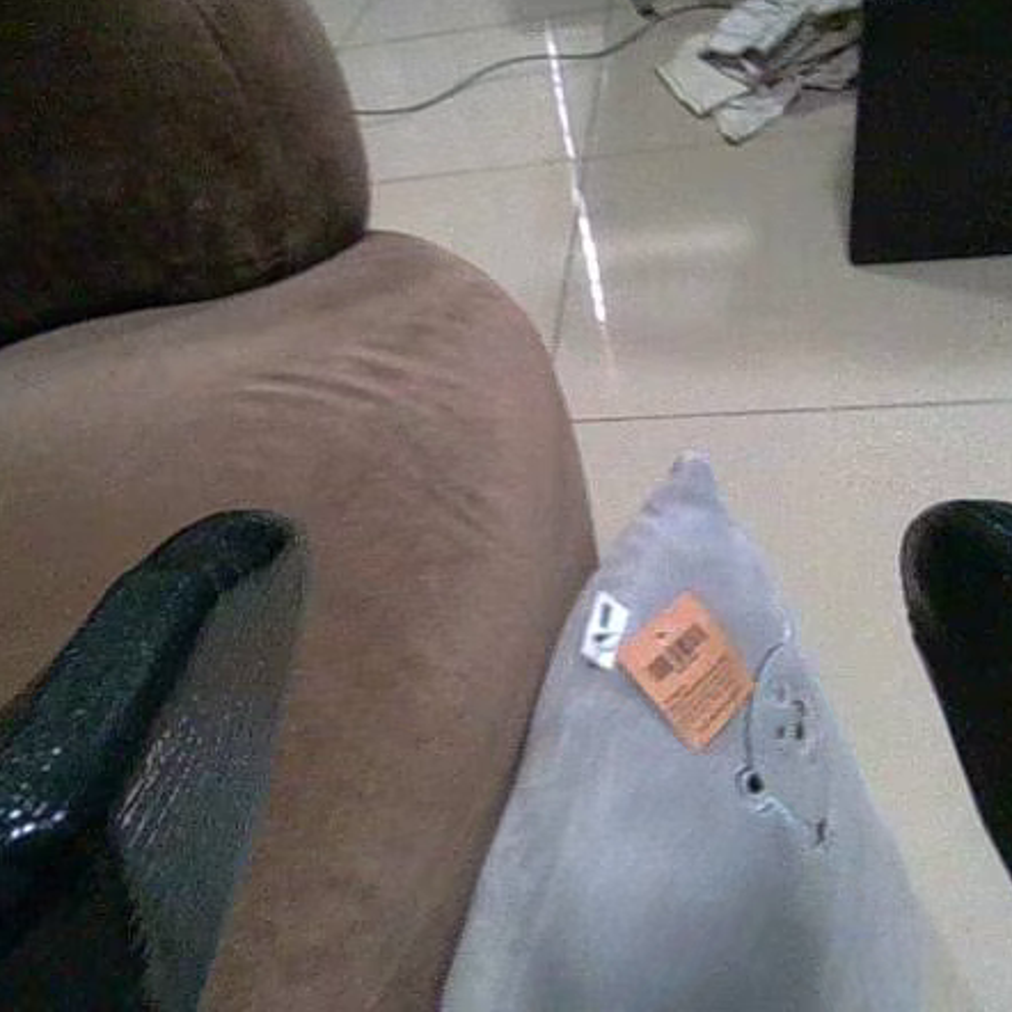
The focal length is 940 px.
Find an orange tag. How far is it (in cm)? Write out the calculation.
Location: (681, 658)
Endpoints: (651, 623), (730, 718)
Size in pixels = √((730 − 651)² + (718 − 623)²) = 124 px
Real size ≈ 4.7 cm
Distance from the camera = focal length × real size ÷ size in pixels = 940 × 4.7 ÷ 124 = 35.6 cm
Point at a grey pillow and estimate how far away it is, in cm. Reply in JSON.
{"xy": [667, 875], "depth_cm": 32.8}
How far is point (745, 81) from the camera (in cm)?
140.7
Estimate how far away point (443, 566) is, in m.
0.42
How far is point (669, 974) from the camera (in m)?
0.32
